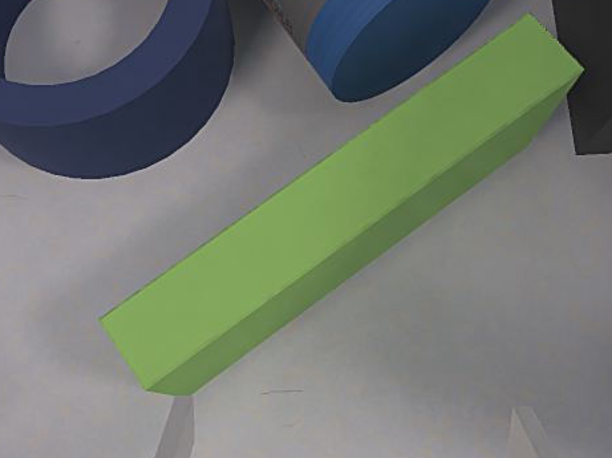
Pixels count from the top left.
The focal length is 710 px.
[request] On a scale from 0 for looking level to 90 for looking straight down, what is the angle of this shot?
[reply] 75°
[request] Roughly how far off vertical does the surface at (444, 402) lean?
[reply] 90°
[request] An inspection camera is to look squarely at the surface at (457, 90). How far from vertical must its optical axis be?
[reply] 0°
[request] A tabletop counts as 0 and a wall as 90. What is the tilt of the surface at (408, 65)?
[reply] 90°
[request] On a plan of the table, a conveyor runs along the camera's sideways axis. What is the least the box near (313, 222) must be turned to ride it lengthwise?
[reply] 37°
